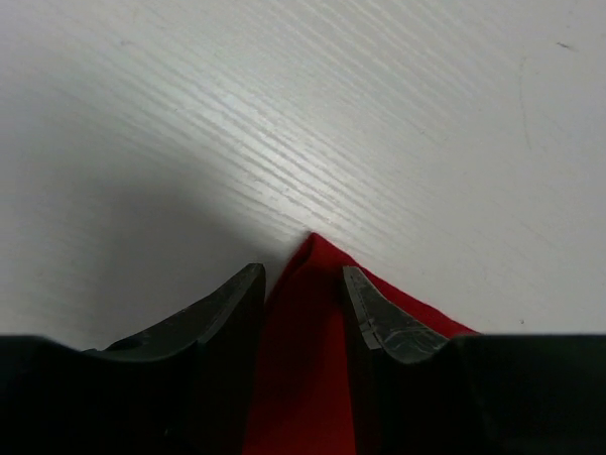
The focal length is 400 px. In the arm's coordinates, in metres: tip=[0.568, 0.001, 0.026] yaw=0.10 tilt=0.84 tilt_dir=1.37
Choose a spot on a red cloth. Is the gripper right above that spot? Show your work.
Red cloth: pixel (298, 428)
Where the gripper would land: (298, 273)
Gap right in the image ≈ 0.000 m
Gap up in the image ≈ -0.064 m
Image right, in the arm's axes = (cos(yaw), sin(yaw)) = (cos(0.10), sin(0.10)) = (0.995, 0.100)
Image up, in the arm's axes = (-sin(yaw), cos(yaw)) = (-0.100, 0.995)
Move = gap right * image right + gap up * image up = 0.000 * (0.995, 0.100) + (-0.064) * (-0.100, 0.995) = (0.006, -0.064) m
Goal = tip + move = (0.568, 0.001) + (0.006, -0.064) = (0.574, -0.063) m
Length of the move = sqrt(0.006^2 + (-0.064)^2) = 0.064 m
Lined up (within 0.02 m)? 0.064 >= 0.02, so no
